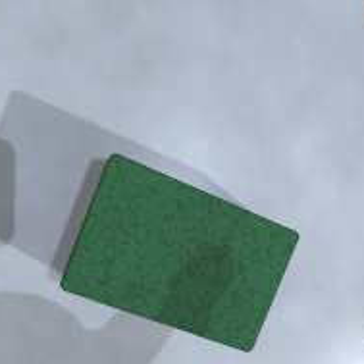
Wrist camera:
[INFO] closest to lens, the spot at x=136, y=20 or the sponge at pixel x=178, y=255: The sponge at pixel x=178, y=255
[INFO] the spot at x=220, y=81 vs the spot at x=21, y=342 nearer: The spot at x=21, y=342
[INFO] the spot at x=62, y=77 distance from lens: 177 mm
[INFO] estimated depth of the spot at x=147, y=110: 185 mm
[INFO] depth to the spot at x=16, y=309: 166 mm
